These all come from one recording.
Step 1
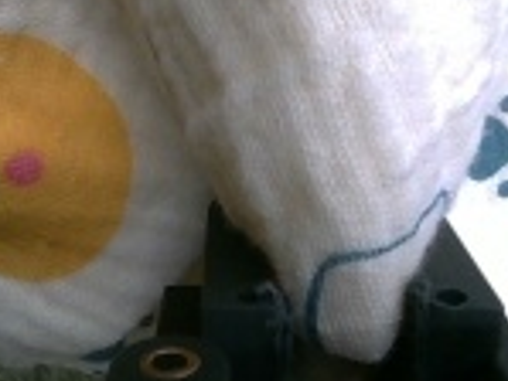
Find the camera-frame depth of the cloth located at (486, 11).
Roughly 83 millimetres.
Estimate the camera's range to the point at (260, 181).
Roughly 82 millimetres.
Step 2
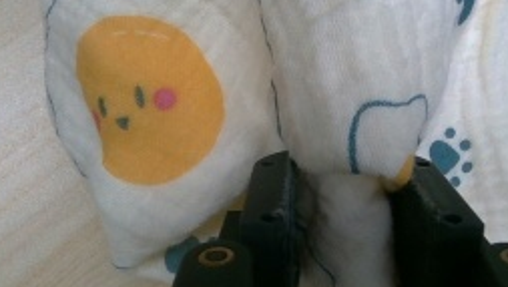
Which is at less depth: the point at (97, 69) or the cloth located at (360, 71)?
The cloth located at (360, 71).
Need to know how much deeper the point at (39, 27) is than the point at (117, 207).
Roughly 42 millimetres.
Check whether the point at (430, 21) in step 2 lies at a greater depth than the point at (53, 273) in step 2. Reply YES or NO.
NO.
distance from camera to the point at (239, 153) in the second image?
Roughly 87 millimetres.
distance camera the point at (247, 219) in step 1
Roughly 86 millimetres.
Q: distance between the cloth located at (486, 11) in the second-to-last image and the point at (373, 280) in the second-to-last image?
Roughly 33 millimetres.
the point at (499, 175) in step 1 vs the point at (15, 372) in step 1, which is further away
The point at (15, 372) in step 1.
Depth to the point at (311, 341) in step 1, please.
Roughly 86 millimetres.
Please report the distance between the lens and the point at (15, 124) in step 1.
Roughly 94 millimetres.
